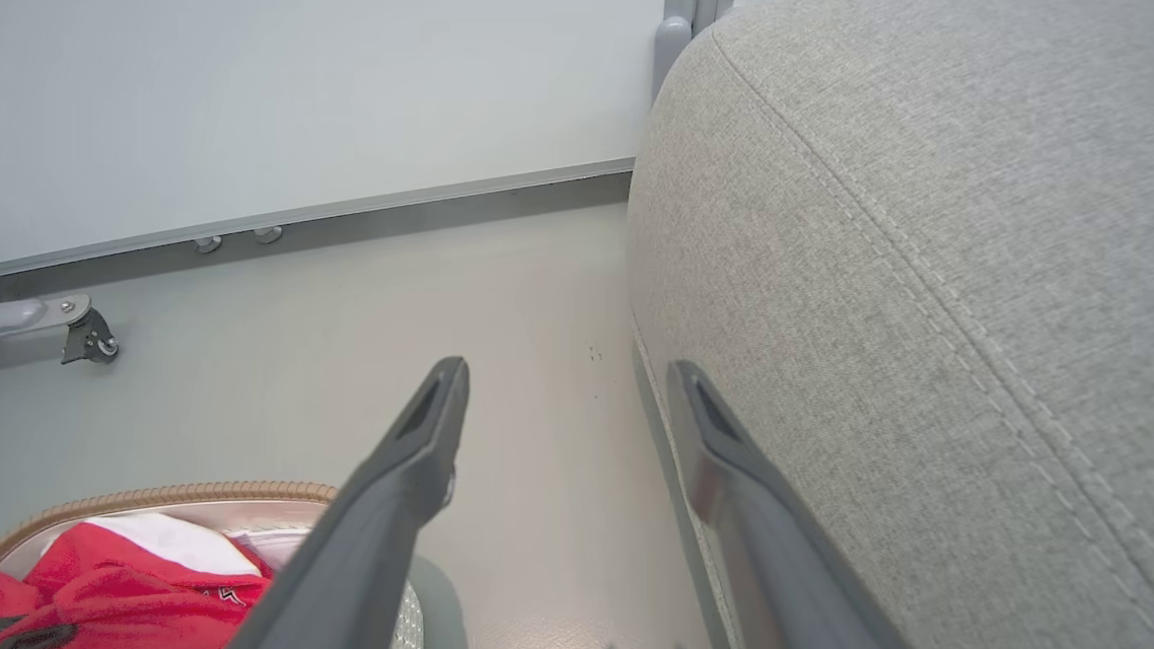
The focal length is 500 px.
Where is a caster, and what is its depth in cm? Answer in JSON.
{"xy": [90, 342], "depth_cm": 58.1}
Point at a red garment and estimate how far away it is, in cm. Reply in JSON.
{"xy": [154, 614], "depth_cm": 29.2}
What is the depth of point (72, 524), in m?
0.324
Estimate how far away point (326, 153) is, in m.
0.590
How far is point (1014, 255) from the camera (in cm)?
13.9
